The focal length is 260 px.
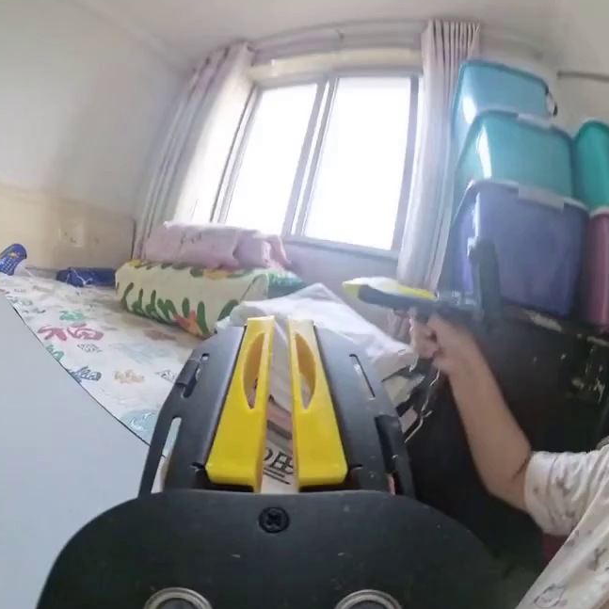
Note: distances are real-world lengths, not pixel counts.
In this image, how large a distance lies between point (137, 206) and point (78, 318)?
165.5 cm

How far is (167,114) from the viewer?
1.944m

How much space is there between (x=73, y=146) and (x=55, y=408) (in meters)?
2.202

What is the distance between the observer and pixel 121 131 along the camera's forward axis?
1.620 m

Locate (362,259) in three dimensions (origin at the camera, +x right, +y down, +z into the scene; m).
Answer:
(0.304, -0.235, 1.346)

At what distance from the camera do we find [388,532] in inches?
1.62

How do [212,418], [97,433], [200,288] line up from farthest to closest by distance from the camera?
[200,288]
[97,433]
[212,418]

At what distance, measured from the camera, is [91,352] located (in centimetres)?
50.0

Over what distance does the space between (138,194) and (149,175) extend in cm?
21.9

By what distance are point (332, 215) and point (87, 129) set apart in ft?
6.732

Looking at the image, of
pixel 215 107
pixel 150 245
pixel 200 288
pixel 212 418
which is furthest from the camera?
pixel 215 107

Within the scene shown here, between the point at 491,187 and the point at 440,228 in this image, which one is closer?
the point at 491,187

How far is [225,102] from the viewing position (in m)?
1.669

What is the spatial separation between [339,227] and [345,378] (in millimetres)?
1660

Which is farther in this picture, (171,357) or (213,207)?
(213,207)

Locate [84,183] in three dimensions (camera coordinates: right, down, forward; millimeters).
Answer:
(-1697, -975, 1480)

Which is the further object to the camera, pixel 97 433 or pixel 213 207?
pixel 213 207

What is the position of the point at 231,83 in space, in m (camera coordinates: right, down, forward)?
(-0.555, -1.806, 1.651)

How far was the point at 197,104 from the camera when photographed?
1664mm

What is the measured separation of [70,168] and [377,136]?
2270mm

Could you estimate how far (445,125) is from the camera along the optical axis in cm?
104.2

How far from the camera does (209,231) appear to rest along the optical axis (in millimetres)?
1088

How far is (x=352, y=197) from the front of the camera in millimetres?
1626
